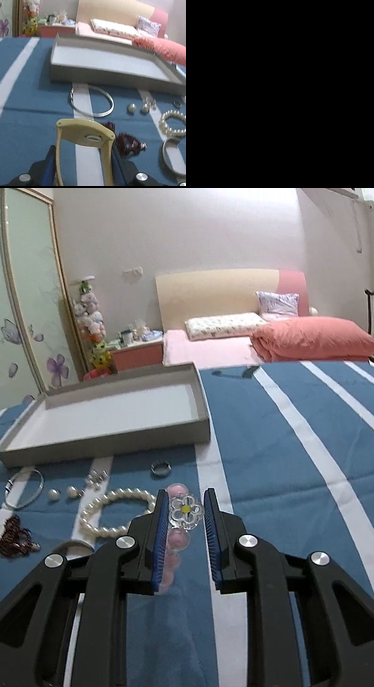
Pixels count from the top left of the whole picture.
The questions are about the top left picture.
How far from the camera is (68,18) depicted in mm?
2054

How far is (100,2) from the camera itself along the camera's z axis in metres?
1.912

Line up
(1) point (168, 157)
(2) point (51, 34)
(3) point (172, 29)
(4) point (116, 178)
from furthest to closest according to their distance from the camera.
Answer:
(3) point (172, 29) → (2) point (51, 34) → (1) point (168, 157) → (4) point (116, 178)

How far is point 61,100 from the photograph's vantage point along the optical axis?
0.224 meters

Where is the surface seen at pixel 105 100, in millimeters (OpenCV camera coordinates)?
(20, 12, 249)

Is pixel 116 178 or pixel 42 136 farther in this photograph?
pixel 42 136

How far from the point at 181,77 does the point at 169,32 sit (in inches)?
100.92

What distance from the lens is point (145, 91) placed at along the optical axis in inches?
11.89

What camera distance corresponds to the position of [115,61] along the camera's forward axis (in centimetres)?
38.8

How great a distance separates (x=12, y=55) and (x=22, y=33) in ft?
6.640

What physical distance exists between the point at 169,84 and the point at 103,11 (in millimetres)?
2074

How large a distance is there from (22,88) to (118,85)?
175mm

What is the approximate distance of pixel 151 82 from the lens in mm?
290

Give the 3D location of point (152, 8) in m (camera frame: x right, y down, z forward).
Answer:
(0.963, -1.403, 2.012)

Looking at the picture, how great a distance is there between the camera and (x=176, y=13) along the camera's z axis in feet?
6.951

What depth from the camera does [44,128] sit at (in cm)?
17.6

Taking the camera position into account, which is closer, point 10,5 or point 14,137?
point 14,137
